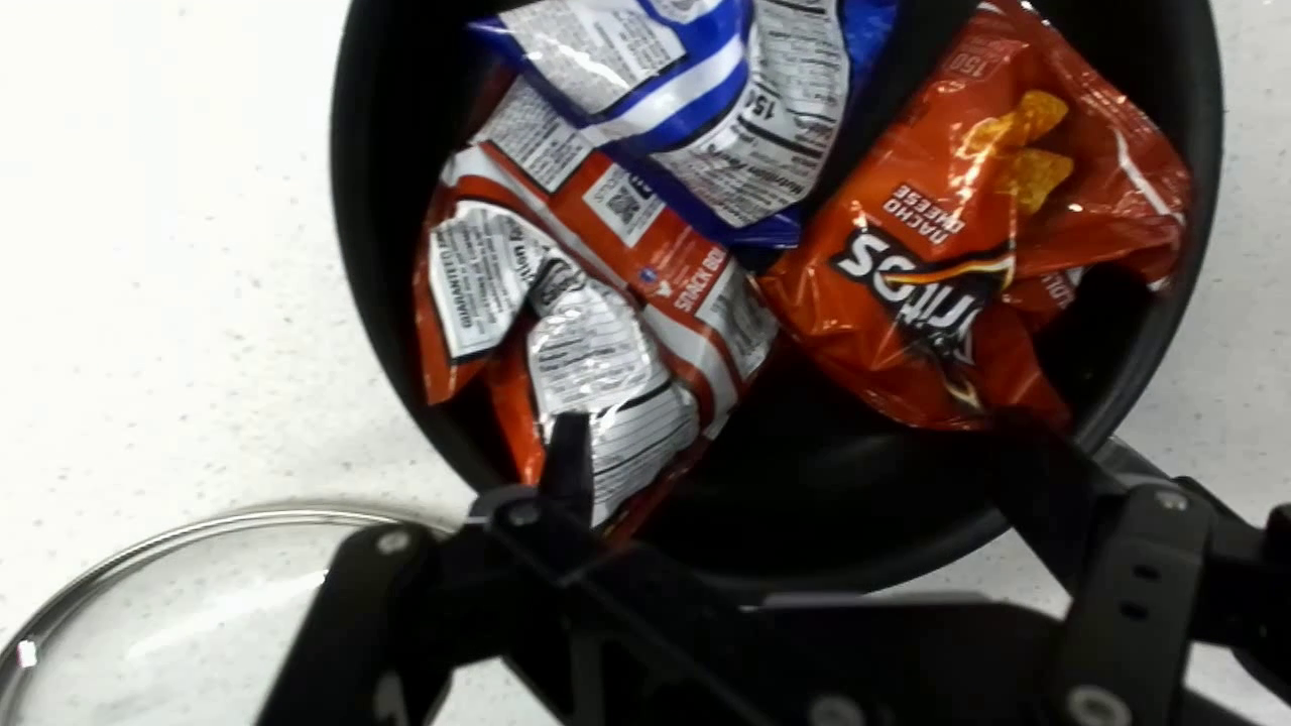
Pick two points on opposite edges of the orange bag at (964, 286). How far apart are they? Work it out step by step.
True span ≈ 13.4 cm
Edge pixels: (871, 403), (1120, 93)
Span in the image = sqrt((1120 - 871)^2 + (403 - 93)^2) = 398 px
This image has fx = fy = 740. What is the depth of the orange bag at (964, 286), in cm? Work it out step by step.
Depth = focal length * true span / span in the image = 740 * 13.4 / 398 = 24.9 cm
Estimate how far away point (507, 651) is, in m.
0.11
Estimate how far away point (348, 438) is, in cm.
28.8
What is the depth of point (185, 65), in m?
0.25
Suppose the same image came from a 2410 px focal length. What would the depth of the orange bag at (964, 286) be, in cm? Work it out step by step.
Depth = focal length * true span / span in the image = 2410 * 13.4 / 398 = 81.1 cm
